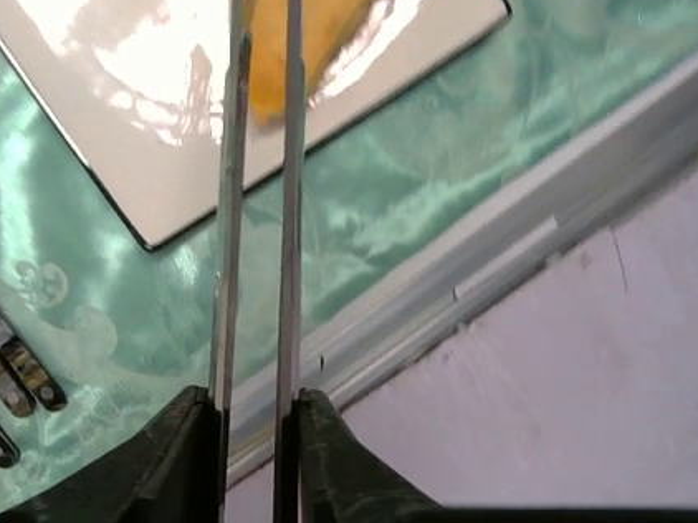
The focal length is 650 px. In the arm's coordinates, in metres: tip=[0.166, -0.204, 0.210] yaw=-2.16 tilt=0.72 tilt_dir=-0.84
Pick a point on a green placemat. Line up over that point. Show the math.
Green placemat: pixel (614, 2)
Spot straight below the gripper: (189, 293)
Gap right in the picture ≈ 0.228 m
Gap up in the picture ≈ 0.151 m
Picture right, in the arm's axes = (cos(yaw), sin(yaw)) = (cos(-2.16), sin(-2.16)) = (-0.556, -0.831)
Picture up, in the arm's axes = (-sin(yaw), cos(yaw)) = (0.831, -0.556)
Move = gap right × picture right + gap up × picture up = 0.228 × (-0.556, -0.831) + 0.151 × (0.831, -0.556) = (-0.001, -0.273) m
Target = tip + move = (0.166, -0.204) + (-0.001, -0.273) = (0.165, -0.477) m
Distance to move = √((-0.001)² + (-0.273)²) = 0.273 m
Lined up before the move (within 0.02 m)? 0.273 ≥ 0.02, so no
